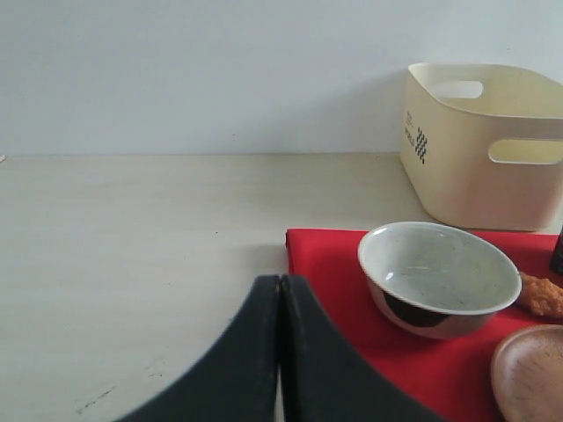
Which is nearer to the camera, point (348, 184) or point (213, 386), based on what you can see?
point (213, 386)

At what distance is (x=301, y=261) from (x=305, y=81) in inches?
11.79

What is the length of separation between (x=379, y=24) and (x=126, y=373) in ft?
1.653

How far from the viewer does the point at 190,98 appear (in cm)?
62.1

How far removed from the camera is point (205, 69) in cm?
60.2

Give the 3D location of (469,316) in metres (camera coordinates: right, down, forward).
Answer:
(0.130, 0.086, 0.301)

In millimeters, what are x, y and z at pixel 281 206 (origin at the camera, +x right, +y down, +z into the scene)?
(1, 18, 540)

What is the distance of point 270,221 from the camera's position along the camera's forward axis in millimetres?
510

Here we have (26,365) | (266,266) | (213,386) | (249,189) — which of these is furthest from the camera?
(249,189)

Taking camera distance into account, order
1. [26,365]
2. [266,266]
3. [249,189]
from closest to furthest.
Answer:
[26,365] → [266,266] → [249,189]

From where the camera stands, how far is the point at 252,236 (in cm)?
48.2

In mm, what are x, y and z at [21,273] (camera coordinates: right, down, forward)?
(-251, 80, 425)

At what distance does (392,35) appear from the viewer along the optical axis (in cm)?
58.8

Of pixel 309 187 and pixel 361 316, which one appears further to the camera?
pixel 309 187

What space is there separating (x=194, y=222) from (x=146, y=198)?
0.298ft

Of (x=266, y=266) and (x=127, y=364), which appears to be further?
(x=266, y=266)

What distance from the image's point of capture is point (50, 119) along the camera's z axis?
629 millimetres

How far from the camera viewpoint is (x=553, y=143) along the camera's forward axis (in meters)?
0.538

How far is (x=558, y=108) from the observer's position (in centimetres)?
51.5

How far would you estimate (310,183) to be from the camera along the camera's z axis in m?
0.593

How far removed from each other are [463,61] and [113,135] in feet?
1.685

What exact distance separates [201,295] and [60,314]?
0.121 m

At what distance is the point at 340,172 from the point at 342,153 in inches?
2.62
